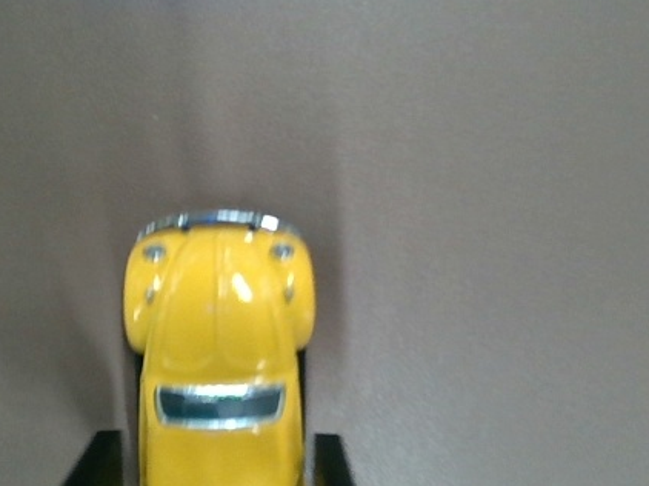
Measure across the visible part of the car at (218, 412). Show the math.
Real size ≈ 3.9 cm
Endpoints: (139, 412), (302, 412)
Size in the image = 302 − 139 = 163 px
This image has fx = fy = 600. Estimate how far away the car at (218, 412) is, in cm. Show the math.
Depth = focal length × real size / size in the image = 600 × 3.9 / 163 = 14.4 cm
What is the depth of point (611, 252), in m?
0.162
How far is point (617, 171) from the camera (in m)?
0.158
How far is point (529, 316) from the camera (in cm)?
16.3
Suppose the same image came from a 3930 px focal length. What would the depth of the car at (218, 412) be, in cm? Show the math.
Depth = focal length × real size / size in the image = 3930 × 3.9 / 163 = 94.0 cm
